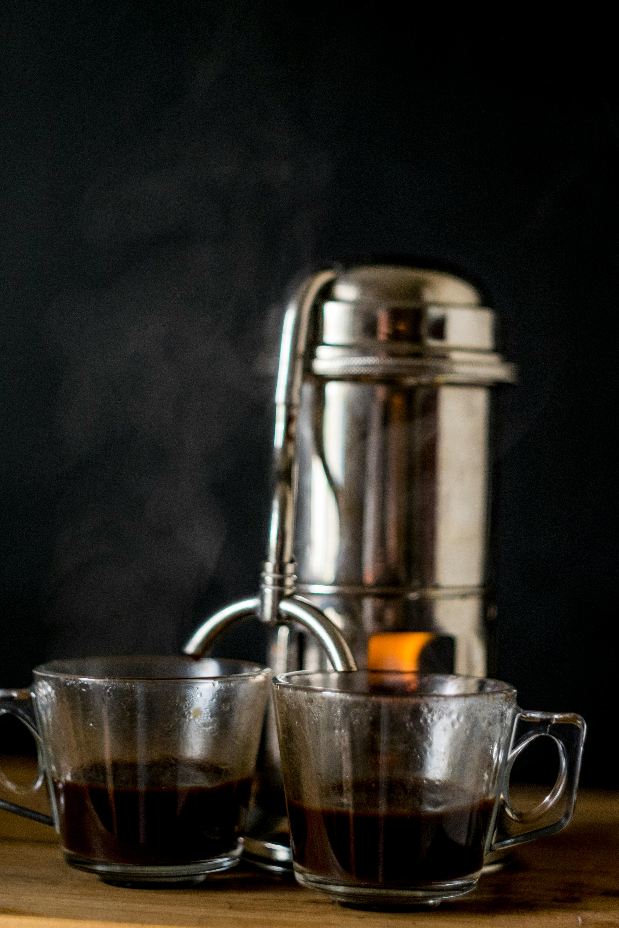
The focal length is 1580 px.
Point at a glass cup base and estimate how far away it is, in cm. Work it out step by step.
Pixel: (385, 894)
Edge pixels: (296, 879), (469, 892)
Span in the image = √((469 − 296)² + (892 − 879)²) = 173 px
True span ≈ 5.6 cm
Depth = focal length × true span ÷ span in the image = 1580 × 5.6 ÷ 173 = 51.1 cm
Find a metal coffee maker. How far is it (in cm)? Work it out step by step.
Pixel: (374, 489)
Edge pixels: (281, 869), (411, 266)
Span in the image = √((411 − 281)² + (869 − 266)²) = 617 px
True span ≈ 22.7 cm
Depth = focal length × true span ÷ span in the image = 1580 × 22.7 ÷ 617 = 58.1 cm
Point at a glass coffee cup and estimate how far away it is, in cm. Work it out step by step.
Pixel: (409, 780)
Edge pixels: (284, 788), (579, 768)
Span in the image = √((579 − 284)² + (788 − 768)²) = 296 px
True span ≈ 9.5 cm
Depth = focal length × true span ÷ span in the image = 1580 × 9.5 ÷ 296 = 50.7 cm
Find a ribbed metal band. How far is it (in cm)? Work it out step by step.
Pixel: (418, 369)
Edge pixels: (312, 364), (516, 373)
Span in the image = √((516 − 312)² + (373 − 364)²) = 204 px
True span ≈ 7.5 cm
Depth = focal length × true span ÷ span in the image = 1580 × 7.5 ÷ 204 = 58.1 cm
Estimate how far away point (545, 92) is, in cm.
74.9
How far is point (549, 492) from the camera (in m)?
0.750
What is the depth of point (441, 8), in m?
0.749
